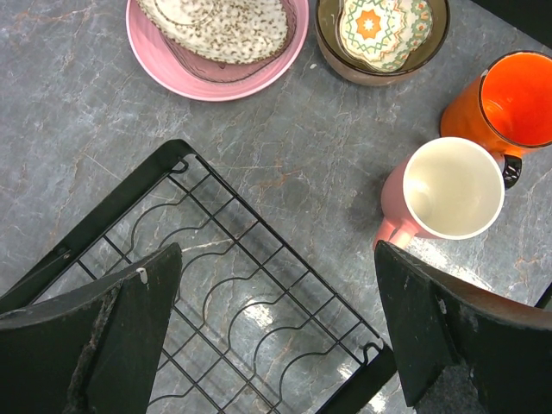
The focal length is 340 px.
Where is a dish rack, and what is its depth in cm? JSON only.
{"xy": [263, 338], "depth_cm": 35.0}
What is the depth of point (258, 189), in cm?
37.2
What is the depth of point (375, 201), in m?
0.370
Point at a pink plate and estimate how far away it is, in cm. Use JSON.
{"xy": [158, 60], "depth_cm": 36.3}
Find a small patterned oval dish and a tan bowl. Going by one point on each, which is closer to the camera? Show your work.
Small patterned oval dish: pixel (380, 32), depth ≈ 36.6 cm
Tan bowl: pixel (355, 71), depth ≈ 32.5 cm
Compare the depths: 32.5 < 36.6
Closer to the camera: tan bowl
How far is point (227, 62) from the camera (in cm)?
36.4
